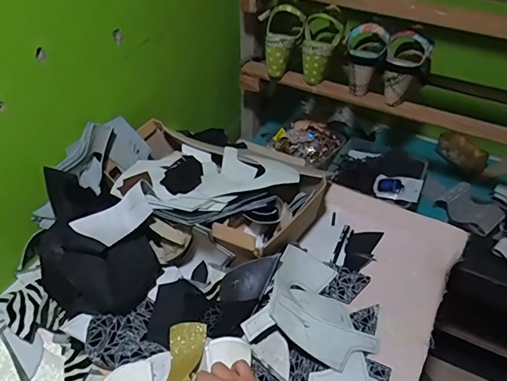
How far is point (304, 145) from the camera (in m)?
1.073
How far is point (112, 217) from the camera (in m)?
0.602
